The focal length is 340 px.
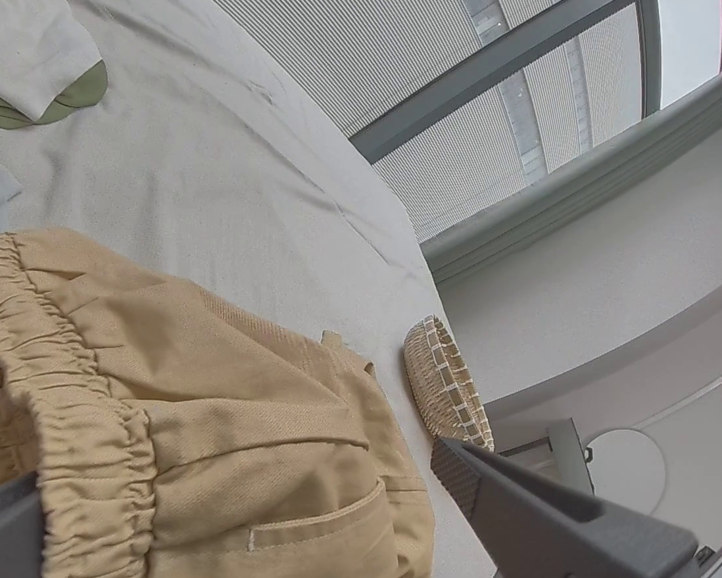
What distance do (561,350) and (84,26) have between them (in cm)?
217.6

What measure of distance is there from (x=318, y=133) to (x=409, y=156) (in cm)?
71.6

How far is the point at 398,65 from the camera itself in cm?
122.2

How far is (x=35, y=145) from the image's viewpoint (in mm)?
156

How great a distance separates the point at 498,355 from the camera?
1.925m

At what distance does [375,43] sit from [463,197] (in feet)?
2.960

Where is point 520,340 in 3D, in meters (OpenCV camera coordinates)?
(0.897, 0.285, 1.892)

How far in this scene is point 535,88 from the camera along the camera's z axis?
52.56 inches

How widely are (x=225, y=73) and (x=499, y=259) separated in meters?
1.869

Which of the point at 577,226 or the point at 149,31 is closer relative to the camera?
the point at 149,31

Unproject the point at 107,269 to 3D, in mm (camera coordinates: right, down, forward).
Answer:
(-116, -8, 128)

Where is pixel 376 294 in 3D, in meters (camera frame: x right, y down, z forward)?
(0.029, 0.010, 0.645)

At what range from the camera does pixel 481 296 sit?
6.706ft

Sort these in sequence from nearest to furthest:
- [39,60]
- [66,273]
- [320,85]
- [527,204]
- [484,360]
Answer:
[66,273] → [39,60] → [320,85] → [527,204] → [484,360]

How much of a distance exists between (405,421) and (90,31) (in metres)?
0.650

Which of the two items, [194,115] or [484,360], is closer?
[194,115]

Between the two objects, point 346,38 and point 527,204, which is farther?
point 527,204

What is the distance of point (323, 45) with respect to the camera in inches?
41.89

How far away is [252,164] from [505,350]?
184.0cm

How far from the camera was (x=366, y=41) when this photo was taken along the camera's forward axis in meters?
1.103

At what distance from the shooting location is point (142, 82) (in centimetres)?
28.9

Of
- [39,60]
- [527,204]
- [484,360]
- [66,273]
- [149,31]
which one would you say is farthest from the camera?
[484,360]

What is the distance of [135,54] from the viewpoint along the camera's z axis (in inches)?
11.46
